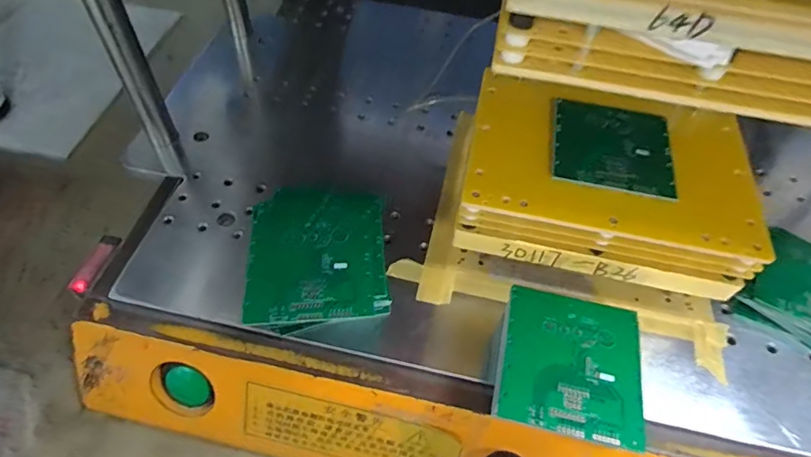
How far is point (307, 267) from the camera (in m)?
0.341
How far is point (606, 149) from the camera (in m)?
0.355
